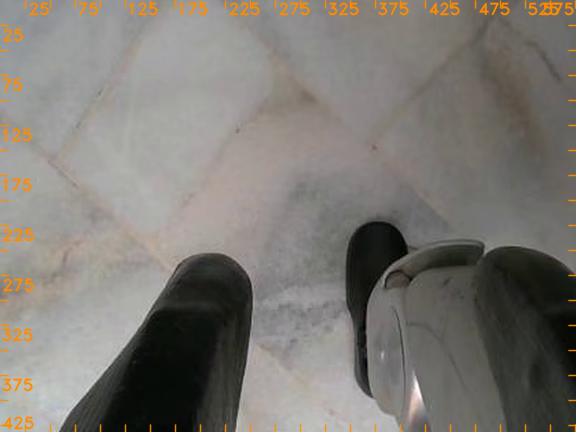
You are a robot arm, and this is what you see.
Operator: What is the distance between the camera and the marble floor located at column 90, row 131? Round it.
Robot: Around 65 cm
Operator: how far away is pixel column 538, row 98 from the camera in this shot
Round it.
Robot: Around 61 cm
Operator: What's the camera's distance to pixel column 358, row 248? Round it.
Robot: Around 61 cm
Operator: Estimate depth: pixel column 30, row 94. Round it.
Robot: Around 66 cm
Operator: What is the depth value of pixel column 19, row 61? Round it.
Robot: Around 66 cm
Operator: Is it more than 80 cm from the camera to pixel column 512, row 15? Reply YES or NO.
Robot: NO
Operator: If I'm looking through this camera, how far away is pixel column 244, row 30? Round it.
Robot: Around 64 cm
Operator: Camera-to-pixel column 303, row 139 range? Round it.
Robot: Around 63 cm
